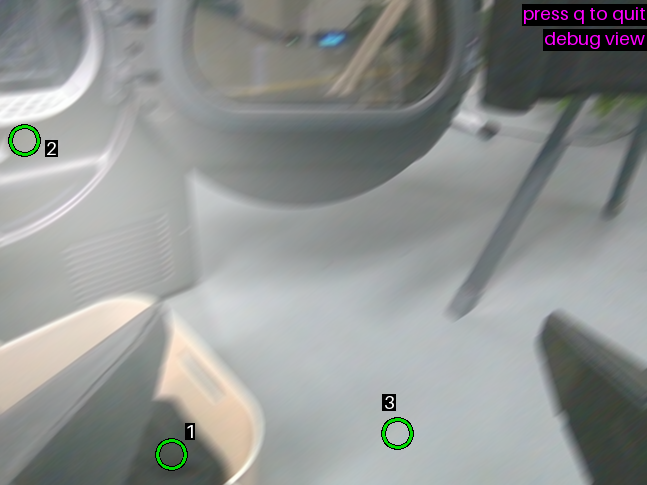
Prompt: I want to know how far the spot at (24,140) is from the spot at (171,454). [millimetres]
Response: 444 mm

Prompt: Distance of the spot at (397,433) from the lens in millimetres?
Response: 659 mm

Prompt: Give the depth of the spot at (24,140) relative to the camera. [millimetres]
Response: 589 mm

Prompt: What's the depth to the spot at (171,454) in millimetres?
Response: 516 mm

